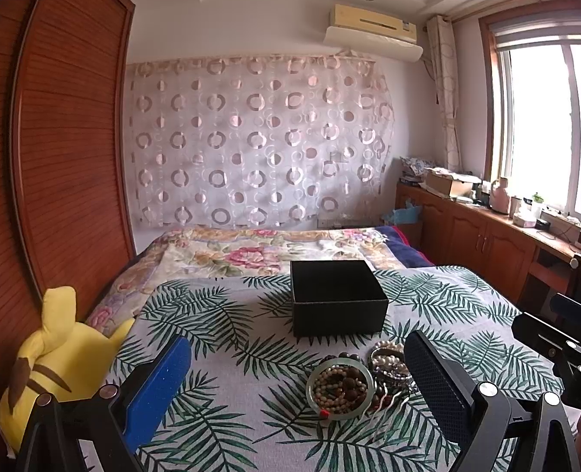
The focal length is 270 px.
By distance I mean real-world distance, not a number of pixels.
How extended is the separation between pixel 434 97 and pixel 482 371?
8.749 ft

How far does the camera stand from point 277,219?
228.8 cm

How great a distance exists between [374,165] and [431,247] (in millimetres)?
876

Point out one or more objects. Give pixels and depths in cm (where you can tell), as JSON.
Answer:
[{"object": "air conditioner", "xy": [374, 27]}, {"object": "circle-patterned curtain", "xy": [255, 148], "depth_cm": 207.3}, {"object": "slatted wooden wardrobe", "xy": [61, 161]}]

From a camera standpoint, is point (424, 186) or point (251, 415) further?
point (424, 186)

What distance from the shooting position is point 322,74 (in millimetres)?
1931

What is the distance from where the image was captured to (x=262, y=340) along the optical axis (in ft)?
1.10

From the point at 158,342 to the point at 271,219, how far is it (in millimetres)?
1986

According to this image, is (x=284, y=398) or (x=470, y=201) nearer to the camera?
(x=284, y=398)

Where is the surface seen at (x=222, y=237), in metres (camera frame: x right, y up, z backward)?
(-0.389, -0.003, -1.497)

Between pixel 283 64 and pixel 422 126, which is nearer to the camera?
pixel 283 64

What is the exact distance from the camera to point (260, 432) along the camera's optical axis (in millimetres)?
202

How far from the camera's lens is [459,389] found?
0.198 feet

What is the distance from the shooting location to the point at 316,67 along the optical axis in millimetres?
1906

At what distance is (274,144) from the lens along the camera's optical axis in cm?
208.7

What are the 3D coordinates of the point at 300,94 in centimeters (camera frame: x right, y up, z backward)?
(7.7, 117.5, -197.1)

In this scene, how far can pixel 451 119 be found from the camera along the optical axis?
1.82 meters

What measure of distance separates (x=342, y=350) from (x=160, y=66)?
242.6 cm
